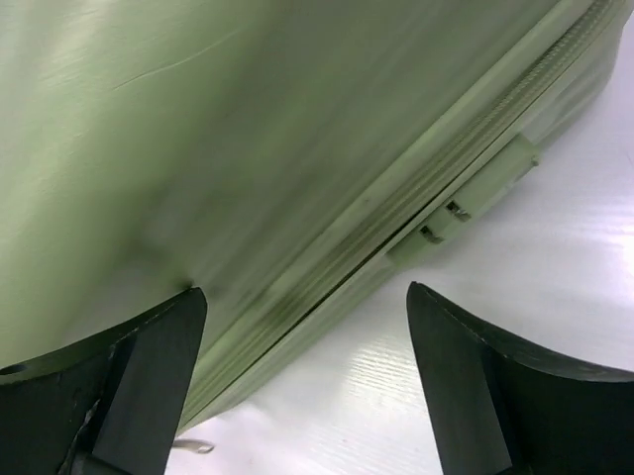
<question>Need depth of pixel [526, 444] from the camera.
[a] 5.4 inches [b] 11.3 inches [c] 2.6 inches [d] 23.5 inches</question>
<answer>[c]</answer>
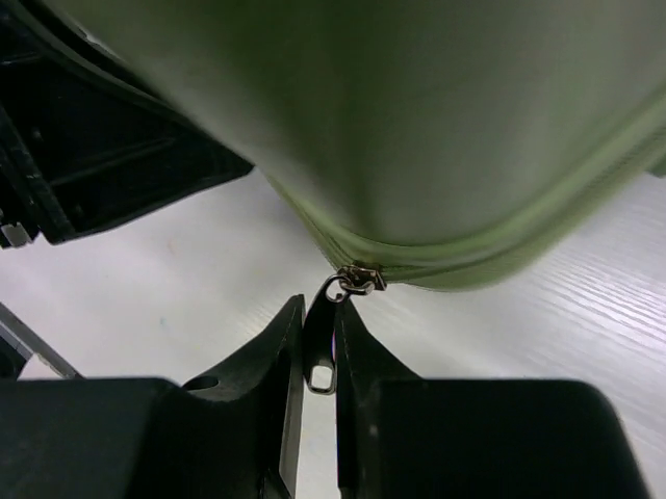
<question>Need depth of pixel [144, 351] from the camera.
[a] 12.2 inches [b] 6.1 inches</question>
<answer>[a]</answer>
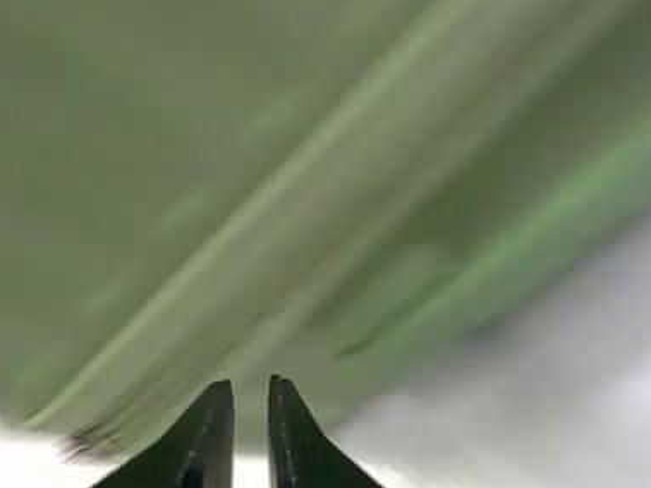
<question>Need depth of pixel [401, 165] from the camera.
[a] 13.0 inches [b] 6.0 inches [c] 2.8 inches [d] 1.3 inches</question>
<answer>[b]</answer>
